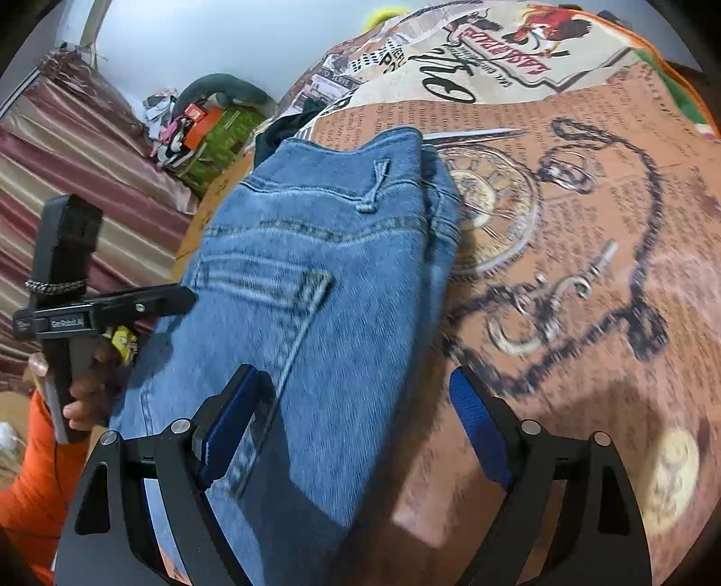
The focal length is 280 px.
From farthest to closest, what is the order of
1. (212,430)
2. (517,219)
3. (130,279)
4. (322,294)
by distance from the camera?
(130,279), (517,219), (322,294), (212,430)

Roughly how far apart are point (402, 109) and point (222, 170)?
5.191ft

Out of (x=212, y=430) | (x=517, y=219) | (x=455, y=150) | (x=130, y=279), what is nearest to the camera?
(x=212, y=430)

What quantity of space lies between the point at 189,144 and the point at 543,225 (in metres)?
1.724

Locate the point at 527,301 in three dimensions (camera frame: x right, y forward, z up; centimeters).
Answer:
(8.9, 12.2, -0.1)

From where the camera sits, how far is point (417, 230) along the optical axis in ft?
0.401

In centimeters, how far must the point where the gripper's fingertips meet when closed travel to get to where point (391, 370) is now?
3.4

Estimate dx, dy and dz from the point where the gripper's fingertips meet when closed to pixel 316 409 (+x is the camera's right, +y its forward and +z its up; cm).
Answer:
(-1.5, -2.9, -0.6)

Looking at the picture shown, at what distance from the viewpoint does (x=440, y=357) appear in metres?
0.124

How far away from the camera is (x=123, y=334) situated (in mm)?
1138

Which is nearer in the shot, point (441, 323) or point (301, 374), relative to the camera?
point (301, 374)

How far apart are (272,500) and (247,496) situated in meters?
0.013

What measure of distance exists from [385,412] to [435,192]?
11.8cm

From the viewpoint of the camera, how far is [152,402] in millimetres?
132

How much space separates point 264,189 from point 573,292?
0.215m

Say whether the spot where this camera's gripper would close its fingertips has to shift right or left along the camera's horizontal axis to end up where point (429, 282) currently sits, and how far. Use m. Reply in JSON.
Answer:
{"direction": "right", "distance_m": 0.033}

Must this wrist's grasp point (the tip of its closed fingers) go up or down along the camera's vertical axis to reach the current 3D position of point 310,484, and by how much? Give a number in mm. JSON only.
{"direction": "down", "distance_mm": 32}

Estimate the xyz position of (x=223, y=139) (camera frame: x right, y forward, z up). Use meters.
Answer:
(-0.723, 1.259, 0.896)

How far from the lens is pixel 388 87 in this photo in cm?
25.0

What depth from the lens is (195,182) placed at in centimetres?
154.1

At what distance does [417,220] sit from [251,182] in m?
0.154

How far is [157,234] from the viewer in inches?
54.96

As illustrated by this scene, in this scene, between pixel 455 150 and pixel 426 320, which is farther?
pixel 455 150

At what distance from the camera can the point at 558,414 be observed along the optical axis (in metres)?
0.084

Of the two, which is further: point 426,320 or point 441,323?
point 441,323

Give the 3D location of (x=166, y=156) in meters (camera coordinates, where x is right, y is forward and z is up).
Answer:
(-1.176, 1.301, 0.900)

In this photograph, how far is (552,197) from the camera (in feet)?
0.448
